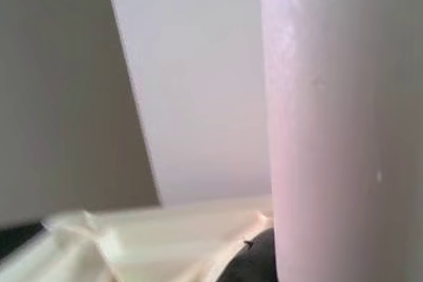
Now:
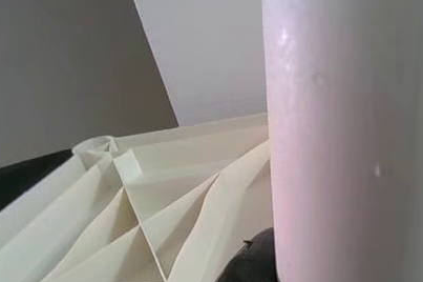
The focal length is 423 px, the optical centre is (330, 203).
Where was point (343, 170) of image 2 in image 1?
moved
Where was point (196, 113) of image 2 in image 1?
[179, 194]
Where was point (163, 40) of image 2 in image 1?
[154, 125]
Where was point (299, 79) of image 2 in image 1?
on the gripper
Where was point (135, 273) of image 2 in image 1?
out of view
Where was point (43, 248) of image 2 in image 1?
out of view
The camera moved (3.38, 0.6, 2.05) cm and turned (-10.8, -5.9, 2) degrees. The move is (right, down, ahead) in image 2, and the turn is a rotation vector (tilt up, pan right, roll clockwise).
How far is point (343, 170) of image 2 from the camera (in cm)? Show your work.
In image 1: it moved, so can't triangulate
Depth ≈ 5.5 cm
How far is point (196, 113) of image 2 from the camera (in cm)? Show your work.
In image 1: (179, 194)
Lens distortion: small
Corrected for the turn = (179, 194) rotated by (10.8, 5.9, -2) degrees = (222, 119)
Parallax in x = 222 - 196 = 26 px
Pixels from centre = 222 - 330 = -108 px
Depth = (focal length * move right - pixels from centre * move ahead) / parallax = (423 * 3.38 - (-108) * 2.05) / 26 = (1429.74 - (-221.4)) / 26 = 1651.14 / 26 = 63.5 cm
